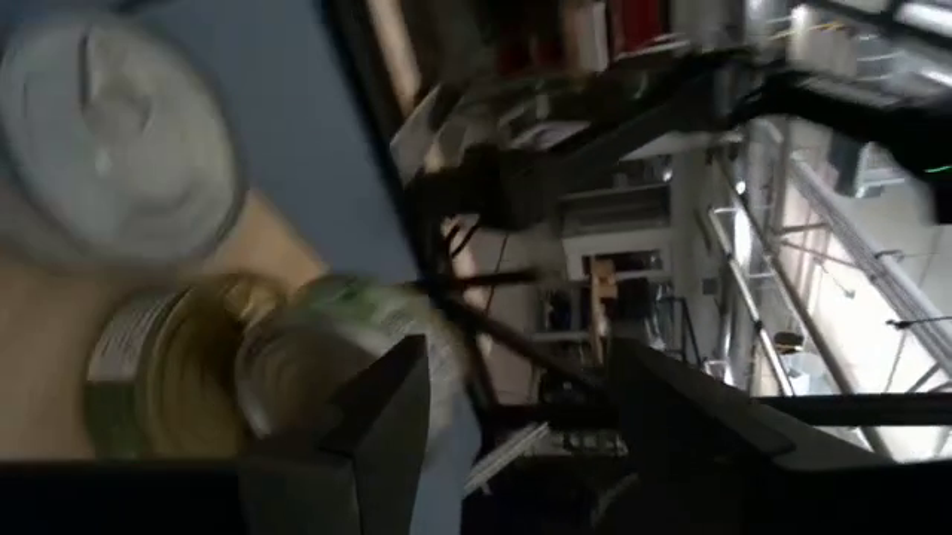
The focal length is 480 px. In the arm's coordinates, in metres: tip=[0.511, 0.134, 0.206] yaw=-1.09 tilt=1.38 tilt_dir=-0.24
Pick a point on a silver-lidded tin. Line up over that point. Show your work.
Silver-lidded tin: pixel (329, 357)
Spot straight below the gripper: (5, 400)
Error right in the picture ≈ 0.029 m
Error up in the picture ≈ 0.014 m
Picture right, in the arm's axes = (cos(yaw), sin(yaw)) = (cos(-1.09), sin(-1.09)) = (0.462, -0.887)
Picture up, in the arm's axes = (-sin(yaw), cos(yaw)) = (0.887, 0.462)
Move = error right · picture right + error up · picture up = 0.029 · (0.462, -0.887) + 0.014 · (0.887, 0.462) = (0.026, -0.019) m
Goal = tip + move = (0.511, 0.134) + (0.026, -0.019) = (0.537, 0.115) m
Distance to move = √(0.026² + (-0.019)²) = 0.032 m
Lined up before moving (within 0.02 m)? 0.032 ≥ 0.02, so no
